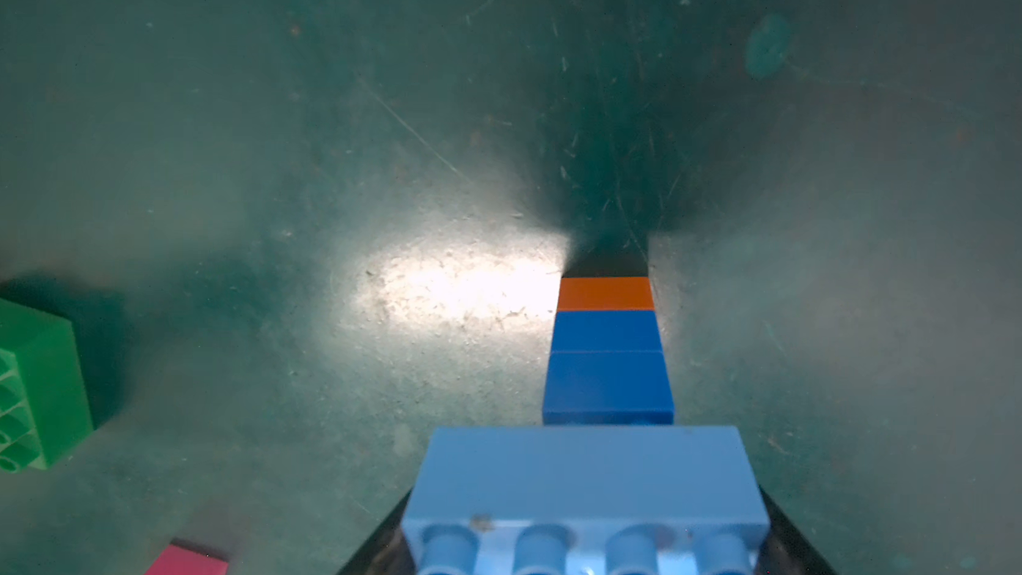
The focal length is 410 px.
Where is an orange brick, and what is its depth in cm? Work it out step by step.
Pixel: (606, 294)
Edge pixels: (559, 295), (651, 293)
Apparent size = √((651 - 559)² + (295 - 293)²) = 92 px
Actual size ≈ 3.1 cm
Depth = focal length × actual size / apparent size = 410 × 3.1 / 92 = 13.8 cm
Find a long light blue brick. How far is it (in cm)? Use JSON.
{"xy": [584, 478], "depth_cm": 7.4}
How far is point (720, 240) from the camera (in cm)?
14.3
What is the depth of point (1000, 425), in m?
0.17
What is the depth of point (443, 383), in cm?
17.6
